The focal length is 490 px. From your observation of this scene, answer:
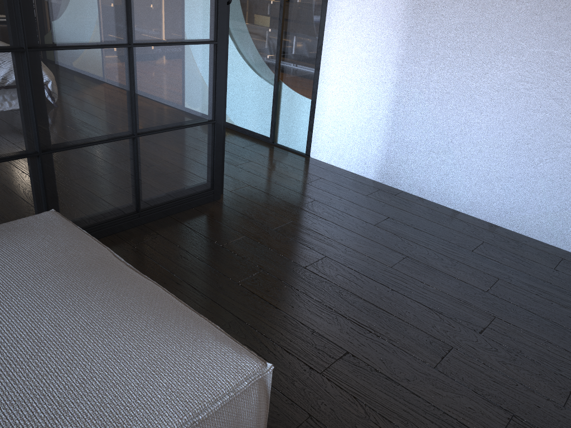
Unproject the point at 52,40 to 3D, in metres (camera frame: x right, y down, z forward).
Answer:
(-0.83, -0.63, 1.77)

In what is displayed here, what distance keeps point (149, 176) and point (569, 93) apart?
1989 mm

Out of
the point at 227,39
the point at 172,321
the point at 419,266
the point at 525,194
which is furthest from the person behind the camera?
the point at 525,194

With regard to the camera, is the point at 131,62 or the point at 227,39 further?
the point at 227,39

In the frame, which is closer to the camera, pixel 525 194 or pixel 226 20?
pixel 226 20

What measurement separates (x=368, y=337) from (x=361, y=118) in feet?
5.62

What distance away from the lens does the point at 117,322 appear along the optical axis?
1.12 metres

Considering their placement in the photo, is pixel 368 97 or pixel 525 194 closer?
pixel 525 194

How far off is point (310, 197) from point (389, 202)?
46cm

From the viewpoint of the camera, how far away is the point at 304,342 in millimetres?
1697

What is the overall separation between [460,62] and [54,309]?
7.54ft

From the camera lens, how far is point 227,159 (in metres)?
3.27

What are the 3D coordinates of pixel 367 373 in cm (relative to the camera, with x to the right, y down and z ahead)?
(26, 50, 159)

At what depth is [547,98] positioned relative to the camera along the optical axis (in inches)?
93.2

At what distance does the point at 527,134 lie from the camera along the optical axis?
2.47 metres

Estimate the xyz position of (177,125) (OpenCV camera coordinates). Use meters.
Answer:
(-0.51, -0.43, 2.32)

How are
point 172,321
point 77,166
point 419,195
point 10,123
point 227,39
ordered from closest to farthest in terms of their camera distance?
point 172,321 < point 10,123 < point 77,166 < point 227,39 < point 419,195

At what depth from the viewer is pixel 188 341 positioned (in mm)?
1112

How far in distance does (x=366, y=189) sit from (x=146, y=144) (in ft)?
4.50

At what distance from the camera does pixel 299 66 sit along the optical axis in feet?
10.9

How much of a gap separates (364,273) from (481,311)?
1.59 ft

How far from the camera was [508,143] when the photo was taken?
8.34 ft

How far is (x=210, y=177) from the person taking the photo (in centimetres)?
260
